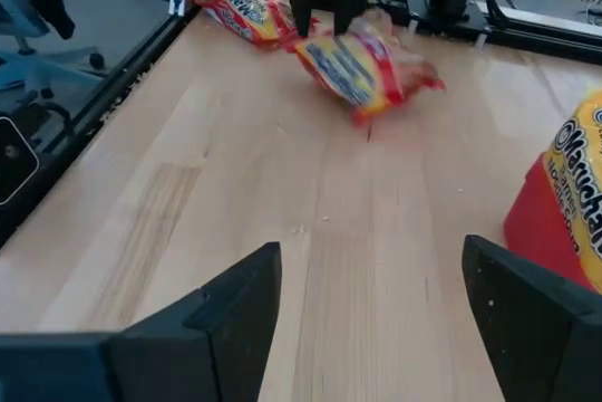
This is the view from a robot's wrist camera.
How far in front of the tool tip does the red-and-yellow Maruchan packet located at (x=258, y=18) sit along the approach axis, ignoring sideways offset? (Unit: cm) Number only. 39.1
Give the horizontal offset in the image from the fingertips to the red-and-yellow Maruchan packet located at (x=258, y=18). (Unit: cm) 9.7 to the left
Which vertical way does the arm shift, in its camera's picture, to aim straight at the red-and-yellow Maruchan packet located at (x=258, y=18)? up
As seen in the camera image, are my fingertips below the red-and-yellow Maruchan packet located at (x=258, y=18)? yes
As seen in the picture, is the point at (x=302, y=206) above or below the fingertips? above
